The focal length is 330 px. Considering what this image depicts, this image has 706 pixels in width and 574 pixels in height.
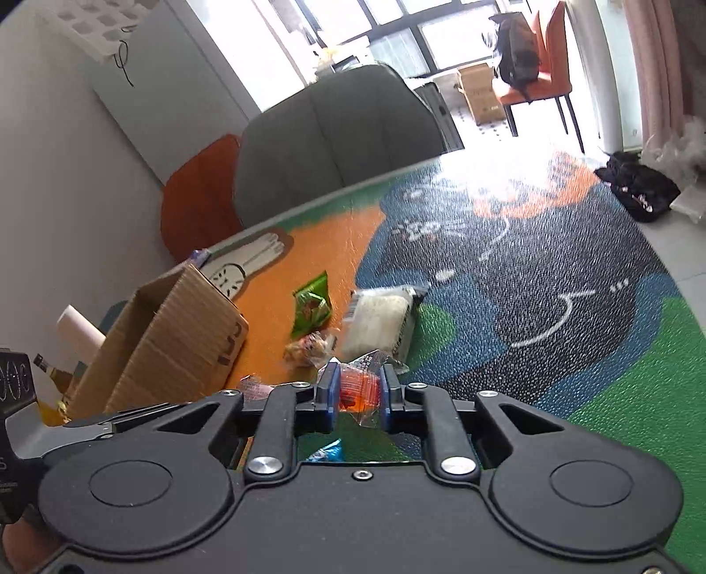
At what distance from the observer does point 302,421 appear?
93mm

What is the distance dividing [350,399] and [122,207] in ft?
3.943

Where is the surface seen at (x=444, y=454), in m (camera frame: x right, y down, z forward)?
(0.017, 0.034, 0.061)

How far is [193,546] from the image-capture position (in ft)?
0.109

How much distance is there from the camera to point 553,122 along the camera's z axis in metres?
1.739

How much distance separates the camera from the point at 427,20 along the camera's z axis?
211.5 cm

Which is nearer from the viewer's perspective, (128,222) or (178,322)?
(178,322)

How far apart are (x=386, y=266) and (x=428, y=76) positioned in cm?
306.3

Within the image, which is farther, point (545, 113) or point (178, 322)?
point (545, 113)

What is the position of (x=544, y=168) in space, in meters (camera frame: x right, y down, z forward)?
(0.206, -0.141, 0.314)

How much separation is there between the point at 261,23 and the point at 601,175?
163.7 centimetres

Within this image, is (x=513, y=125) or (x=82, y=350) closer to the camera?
(x=82, y=350)

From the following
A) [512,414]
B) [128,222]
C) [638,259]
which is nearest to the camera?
[512,414]

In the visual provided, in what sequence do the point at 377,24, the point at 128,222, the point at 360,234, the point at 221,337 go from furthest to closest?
the point at 377,24
the point at 128,222
the point at 360,234
the point at 221,337

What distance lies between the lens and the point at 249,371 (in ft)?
1.005

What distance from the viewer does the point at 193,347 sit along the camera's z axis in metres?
0.270

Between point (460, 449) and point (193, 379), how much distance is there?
269mm

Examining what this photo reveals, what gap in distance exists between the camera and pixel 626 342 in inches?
6.27

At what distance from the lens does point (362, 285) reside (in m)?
0.319

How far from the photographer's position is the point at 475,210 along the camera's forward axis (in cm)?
31.9

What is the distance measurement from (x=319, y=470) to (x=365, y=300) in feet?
0.668

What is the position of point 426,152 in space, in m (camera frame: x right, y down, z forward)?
(0.113, -0.248, 0.541)

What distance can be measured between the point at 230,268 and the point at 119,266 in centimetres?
72.6
